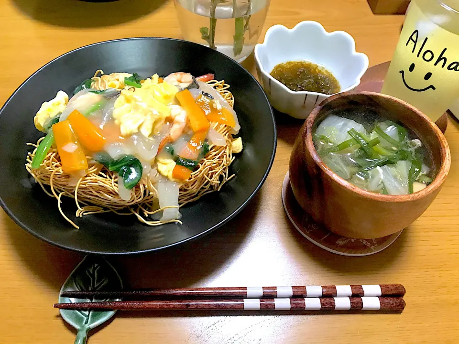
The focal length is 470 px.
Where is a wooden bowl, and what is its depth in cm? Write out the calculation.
Location: (350, 198)
Endpoints: (299, 202), (445, 139)
Span in pixels = √((445 - 299)² + (202 - 139)²) = 159 px
Real span ≈ 9.5 cm
Distance from the camera = focal length · real span / span in pixels = 470 · 9.5 / 159 = 28.1 cm
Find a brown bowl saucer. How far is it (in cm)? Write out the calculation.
Location: (325, 234)
Endpoints: (282, 202), (374, 253)
Span in pixels = √((374 - 282)² + (253 - 202)²) = 105 px
Real span ≈ 7.2 cm
Distance from the camera = focal length · real span / span in pixels = 470 · 7.2 / 105 = 32.2 cm
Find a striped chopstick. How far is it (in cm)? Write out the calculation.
Location: (247, 303)
Endpoints: (54, 306), (403, 303)
Span in pixels = √((403 - 54)² + (306 - 303)²) = 349 px
Real span ≈ 21.6 cm
Distance from the camera = focal length · real span / span in pixels = 470 · 21.6 / 349 = 29.1 cm
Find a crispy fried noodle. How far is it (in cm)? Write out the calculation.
Location: (146, 190)
Endpoints: (39, 185), (233, 152)
Span in pixels = √((233 - 39)² + (185 - 152)²) = 197 px
Real span ≈ 13.8 cm
Distance from the camera = focal length · real span / span in pixels = 470 · 13.8 / 197 = 32.9 cm
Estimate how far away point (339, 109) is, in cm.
30.3
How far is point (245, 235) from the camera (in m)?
0.33
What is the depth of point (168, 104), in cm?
34.3
